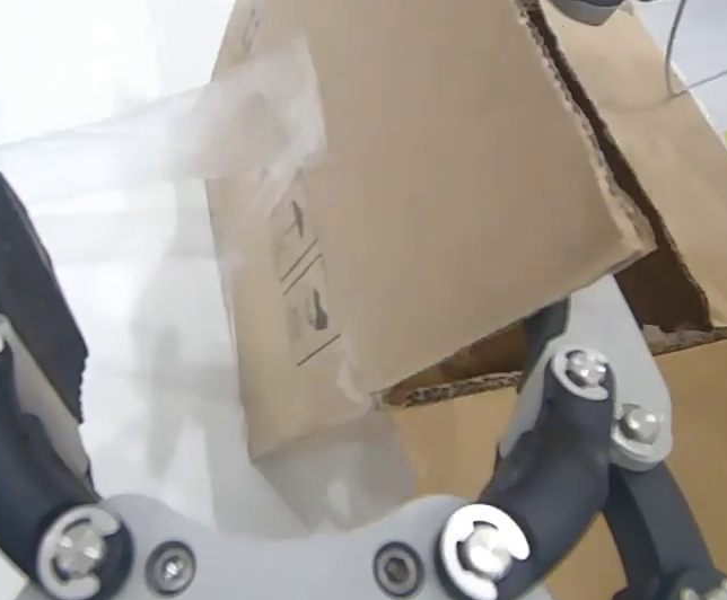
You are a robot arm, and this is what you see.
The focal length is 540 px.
Along the viewing direction, how far away is the surface at 160,61?
Options: 38 centimetres | 16 centimetres | 59 centimetres | 25 centimetres
38 centimetres

Estimate how far from the lens the surface at 575,439 is.
Options: 5 centimetres | 13 centimetres | 8 centimetres | 21 centimetres
8 centimetres

Less than 10 centimetres between the lens and the surface at 454,415?
Options: Yes | No
No

How far off is the surface at 134,196 from whoever took this picture?
Options: 34 centimetres | 18 centimetres | 65 centimetres
34 centimetres

Which of the surface at 192,245 and the surface at 533,522 is the camera farther from?
Options: the surface at 192,245 | the surface at 533,522
the surface at 192,245

